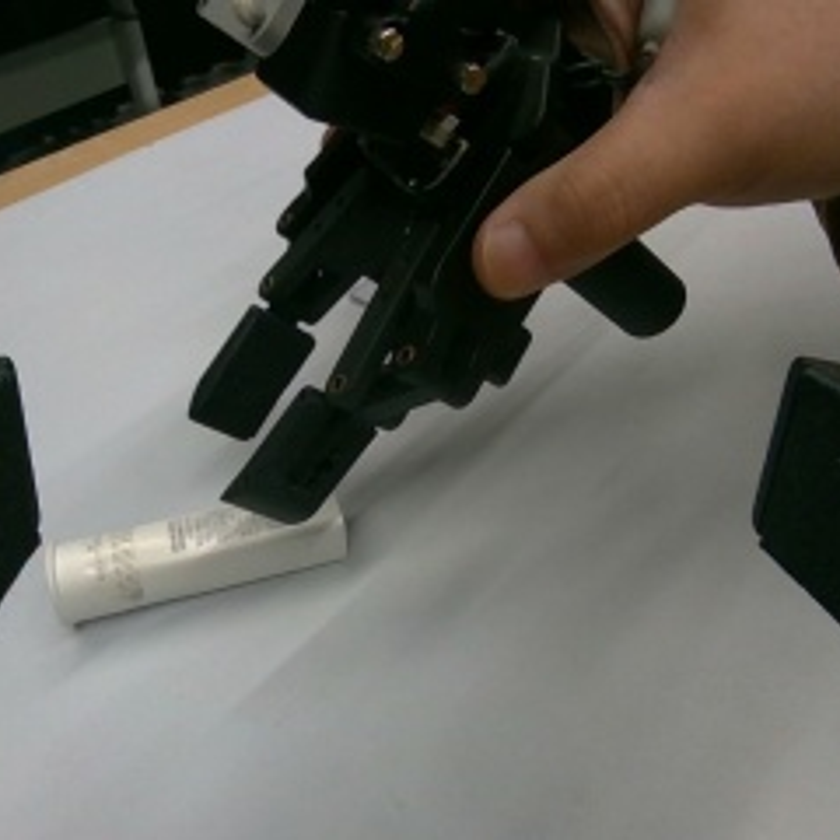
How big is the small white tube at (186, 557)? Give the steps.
Actual span: about 8.8 cm
Endpoints: (49, 587), (343, 523)
Span in the image = sqrt((343 - 49)^2 + (587 - 523)^2) = 301 px
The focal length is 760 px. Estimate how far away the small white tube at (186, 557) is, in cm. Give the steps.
Depth = focal length * actual span / span in the image = 760 * 8.8 / 301 = 22.2 cm
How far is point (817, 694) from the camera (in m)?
0.197
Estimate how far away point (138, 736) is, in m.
0.206
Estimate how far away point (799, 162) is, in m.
0.156
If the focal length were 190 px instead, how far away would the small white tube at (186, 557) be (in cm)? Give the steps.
Depth = focal length * actual span / span in the image = 190 * 8.8 / 301 = 5.6 cm
